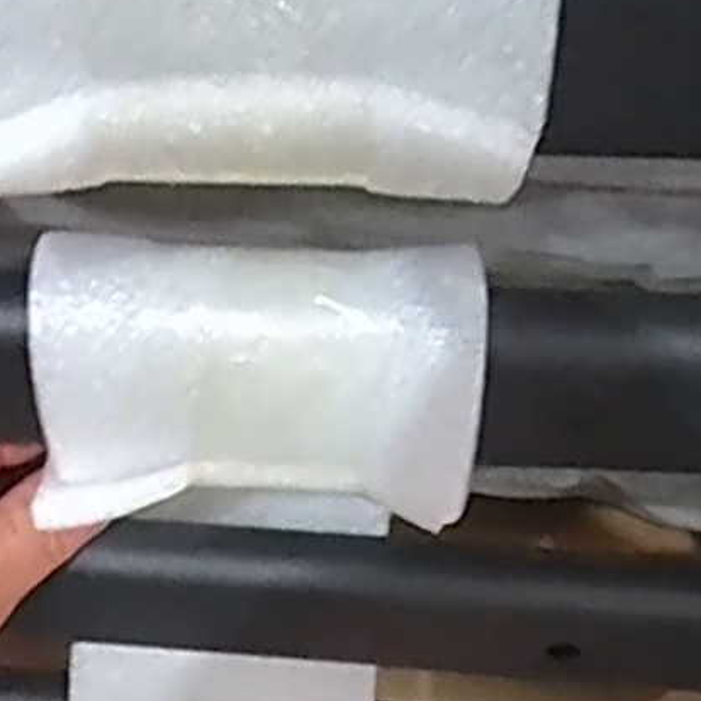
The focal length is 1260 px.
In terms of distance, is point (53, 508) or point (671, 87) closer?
point (671, 87)

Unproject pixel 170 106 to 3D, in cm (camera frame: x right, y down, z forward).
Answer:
(-2.4, -3.2, 16.7)

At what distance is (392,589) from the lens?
297 millimetres

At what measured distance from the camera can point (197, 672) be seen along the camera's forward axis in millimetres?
325

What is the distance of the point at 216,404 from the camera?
22.6 cm

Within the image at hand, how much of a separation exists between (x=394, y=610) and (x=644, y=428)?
3.42 inches

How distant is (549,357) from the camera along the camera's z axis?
22.8 cm

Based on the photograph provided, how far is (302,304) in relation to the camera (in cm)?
22.3

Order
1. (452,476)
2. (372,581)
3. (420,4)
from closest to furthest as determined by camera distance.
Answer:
1. (420,4)
2. (452,476)
3. (372,581)

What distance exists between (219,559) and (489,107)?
158 mm

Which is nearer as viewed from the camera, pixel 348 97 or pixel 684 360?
pixel 348 97

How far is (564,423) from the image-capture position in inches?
9.23

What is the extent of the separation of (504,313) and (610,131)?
0.053 m

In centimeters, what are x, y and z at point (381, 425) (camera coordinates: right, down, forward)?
(0.5, 1.3, 22.6)

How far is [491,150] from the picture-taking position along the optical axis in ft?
0.558

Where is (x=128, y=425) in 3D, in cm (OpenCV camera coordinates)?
(-4.1, 1.4, 22.9)

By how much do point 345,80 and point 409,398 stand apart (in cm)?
7.2

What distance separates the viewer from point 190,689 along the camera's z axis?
325 mm

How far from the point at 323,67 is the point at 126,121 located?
0.087 feet

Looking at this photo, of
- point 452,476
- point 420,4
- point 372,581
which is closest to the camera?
point 420,4

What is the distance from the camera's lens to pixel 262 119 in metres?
0.169

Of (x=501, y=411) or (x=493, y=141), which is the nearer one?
(x=493, y=141)
